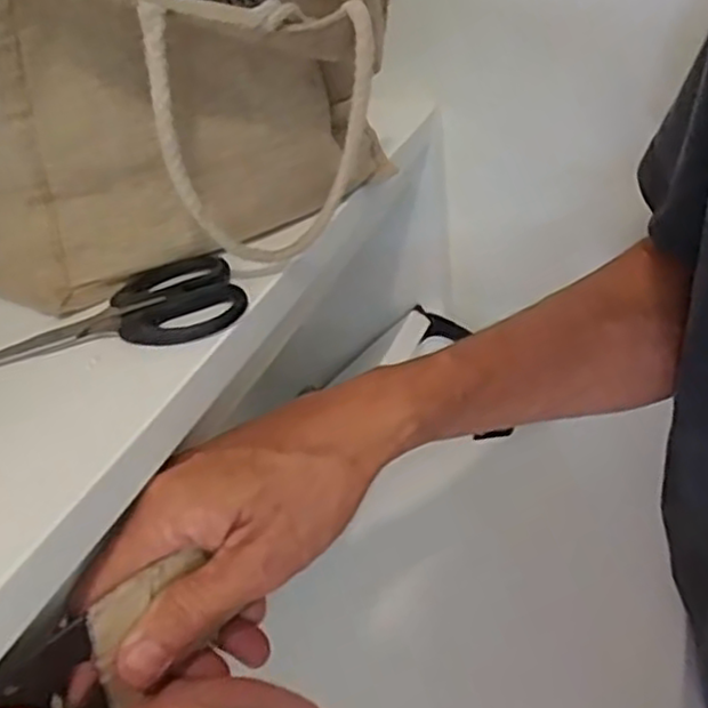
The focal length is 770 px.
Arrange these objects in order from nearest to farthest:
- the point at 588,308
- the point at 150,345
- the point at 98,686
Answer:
the point at 98,686 → the point at 150,345 → the point at 588,308

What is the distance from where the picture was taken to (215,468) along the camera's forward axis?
298 mm

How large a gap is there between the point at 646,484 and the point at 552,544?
0.274 feet

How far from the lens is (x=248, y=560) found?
294 mm

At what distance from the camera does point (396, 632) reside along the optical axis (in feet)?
1.778

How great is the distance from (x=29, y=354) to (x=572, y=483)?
15.75 inches

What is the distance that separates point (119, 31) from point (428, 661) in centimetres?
42.6

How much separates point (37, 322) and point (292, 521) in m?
0.148

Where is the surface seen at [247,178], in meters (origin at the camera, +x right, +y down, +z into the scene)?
(-0.051, -0.085, 0.366)

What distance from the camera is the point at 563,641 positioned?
20.96 inches

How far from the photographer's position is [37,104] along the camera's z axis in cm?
32.1

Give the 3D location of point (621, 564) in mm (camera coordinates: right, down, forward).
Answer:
(190, 147, 550)

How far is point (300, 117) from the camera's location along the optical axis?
37.1cm

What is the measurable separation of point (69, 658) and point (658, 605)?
0.398 meters

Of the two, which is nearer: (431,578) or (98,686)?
(98,686)

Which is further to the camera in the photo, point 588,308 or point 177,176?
point 588,308

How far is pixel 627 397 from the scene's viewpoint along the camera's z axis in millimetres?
395

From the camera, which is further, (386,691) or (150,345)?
(386,691)

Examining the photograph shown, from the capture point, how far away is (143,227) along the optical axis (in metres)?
0.361

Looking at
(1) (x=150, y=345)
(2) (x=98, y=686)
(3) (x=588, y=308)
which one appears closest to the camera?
(2) (x=98, y=686)

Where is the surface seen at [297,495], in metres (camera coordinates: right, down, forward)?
(-0.020, 0.052, 0.299)

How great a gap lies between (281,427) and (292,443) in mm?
11

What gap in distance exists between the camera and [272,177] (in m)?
0.372
